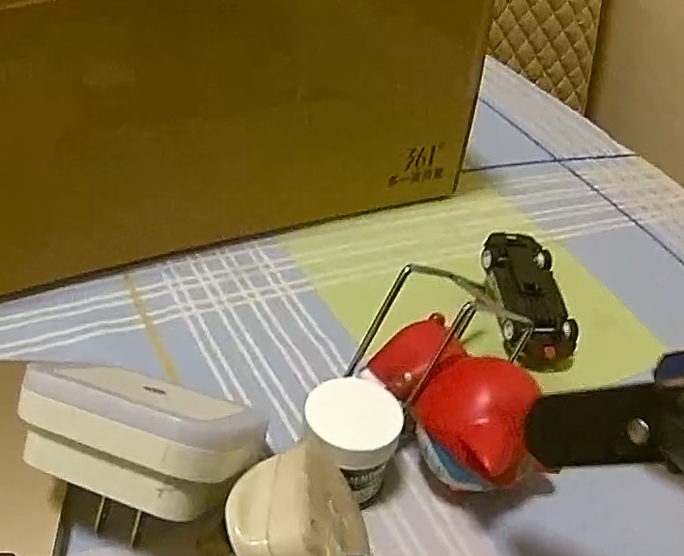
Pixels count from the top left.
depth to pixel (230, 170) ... 31 centimetres
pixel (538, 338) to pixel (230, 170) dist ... 15 centimetres
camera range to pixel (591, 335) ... 32 centimetres
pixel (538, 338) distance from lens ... 29 centimetres
